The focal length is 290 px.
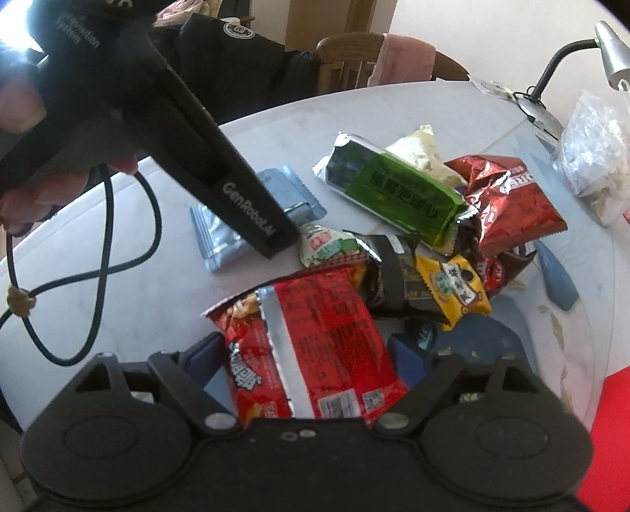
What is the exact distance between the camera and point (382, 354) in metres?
0.123

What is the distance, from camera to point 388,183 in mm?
205

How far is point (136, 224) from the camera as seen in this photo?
7.61 inches

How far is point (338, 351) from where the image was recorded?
0.121 m

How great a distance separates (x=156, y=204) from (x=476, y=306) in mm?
246

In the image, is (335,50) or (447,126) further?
(335,50)

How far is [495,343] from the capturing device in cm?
18.3

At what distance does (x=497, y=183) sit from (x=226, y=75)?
0.539 metres

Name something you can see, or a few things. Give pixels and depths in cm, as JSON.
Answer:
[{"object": "red crinkled snack bag", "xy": [315, 347], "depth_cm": 12.0}]

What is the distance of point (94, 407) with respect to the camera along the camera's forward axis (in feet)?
0.162

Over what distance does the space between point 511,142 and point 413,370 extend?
0.485m

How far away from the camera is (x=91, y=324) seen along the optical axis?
0.149 metres

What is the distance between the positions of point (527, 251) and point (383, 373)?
0.507 feet

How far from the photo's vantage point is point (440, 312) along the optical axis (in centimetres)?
16.3

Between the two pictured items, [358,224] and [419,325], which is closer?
[419,325]

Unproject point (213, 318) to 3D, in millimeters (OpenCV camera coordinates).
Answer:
(-46, 24, 135)

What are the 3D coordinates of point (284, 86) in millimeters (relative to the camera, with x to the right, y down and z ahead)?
(-53, -390, 538)

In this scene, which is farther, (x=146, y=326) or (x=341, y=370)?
(x=146, y=326)
